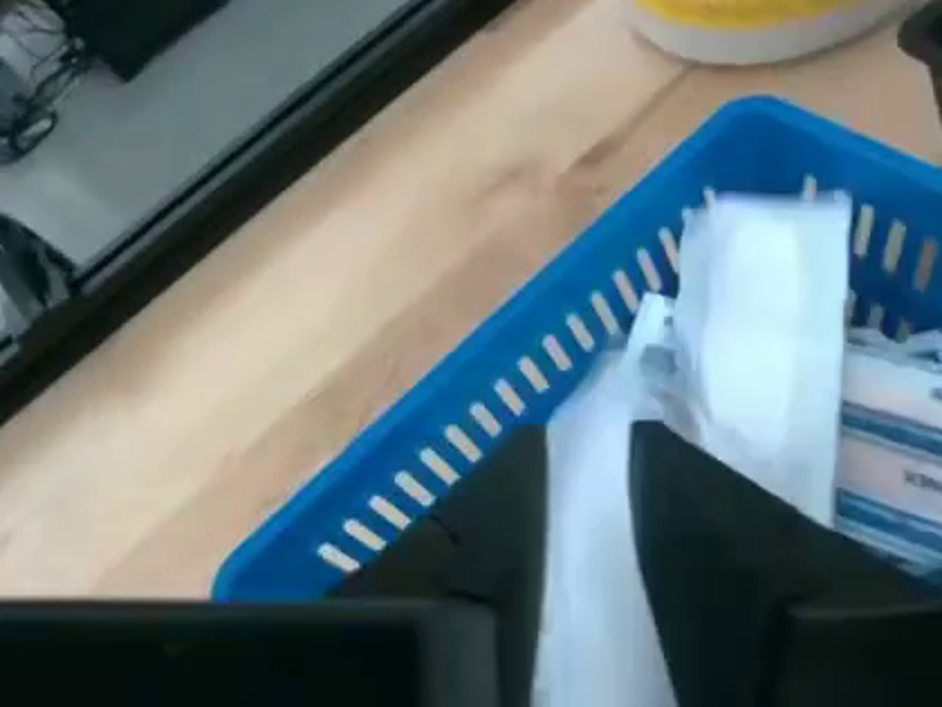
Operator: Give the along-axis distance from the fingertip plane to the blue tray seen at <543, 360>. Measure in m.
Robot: Approximately 0.051 m
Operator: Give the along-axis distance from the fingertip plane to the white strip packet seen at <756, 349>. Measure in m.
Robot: Approximately 0.036 m
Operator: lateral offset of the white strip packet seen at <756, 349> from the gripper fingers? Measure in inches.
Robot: Right 1.4 in
